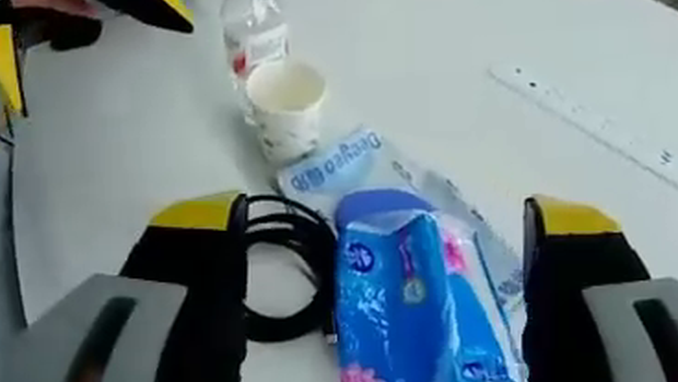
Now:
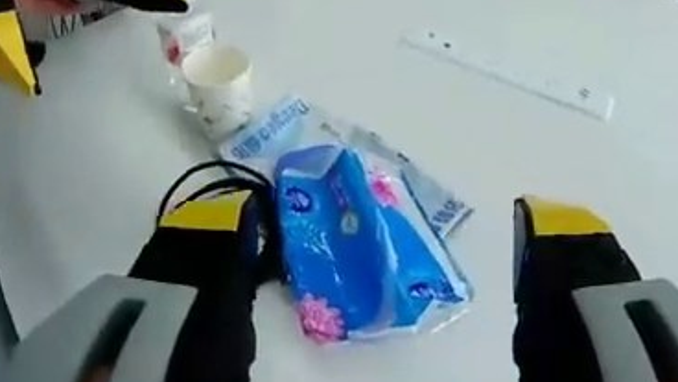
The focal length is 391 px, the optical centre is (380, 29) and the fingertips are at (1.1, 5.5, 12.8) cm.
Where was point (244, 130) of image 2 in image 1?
[307, 159]
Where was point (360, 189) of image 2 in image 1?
[431, 255]
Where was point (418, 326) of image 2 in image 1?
out of view
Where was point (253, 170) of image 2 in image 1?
[312, 210]
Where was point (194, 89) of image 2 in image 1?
[257, 111]
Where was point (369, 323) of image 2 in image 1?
out of view
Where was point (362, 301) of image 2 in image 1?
[410, 375]
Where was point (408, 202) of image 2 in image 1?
[476, 269]
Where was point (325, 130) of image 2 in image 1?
[396, 169]
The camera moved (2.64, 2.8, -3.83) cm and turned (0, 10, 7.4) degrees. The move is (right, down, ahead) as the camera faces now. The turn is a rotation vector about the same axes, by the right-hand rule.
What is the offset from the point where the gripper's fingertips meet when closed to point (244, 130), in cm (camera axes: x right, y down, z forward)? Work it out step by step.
Match in image 1: (307, 159)
Lens distortion: small
Without the rotation = (307, 159) rotated by (0, -10, -7.4) degrees = (252, 178)
Disparity in y = 178 - 130 = 48 px
Pixels from centre = 178 - 29 = 149 px
Depth = (focal length * move down - pixels from centre * move ahead) / disparity = (391 * 2.8 - 149 * (-3.83)) / 48 = (1094.8 - (-570.67)) / 48 = 1665.47 / 48 = 34.7 cm
Right of the camera ≈ -13.0 cm
Down from the camera ≈ 9.5 cm
Offset = (right, down, depth) - fingertips = (-13.0, 9.5, 34.7) - (1.1, 5.5, 12.8) = (-14.1, 4.0, 21.9) cm
If I closed now, would that point be between the fingertips? no
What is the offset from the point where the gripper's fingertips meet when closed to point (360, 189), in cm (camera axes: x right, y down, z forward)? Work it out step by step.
Match in image 1: (431, 255)
Lens distortion: too large to triangulate
Depth ≈ 24.7 cm
Right of the camera ≈ -1.4 cm
Down from the camera ≈ 10.7 cm
Offset = (right, down, depth) - fingertips = (-1.4, 10.7, 24.7) - (1.1, 5.5, 12.8) = (-2.5, 5.2, 11.9) cm
If I closed now, would that point be between the fingertips? no
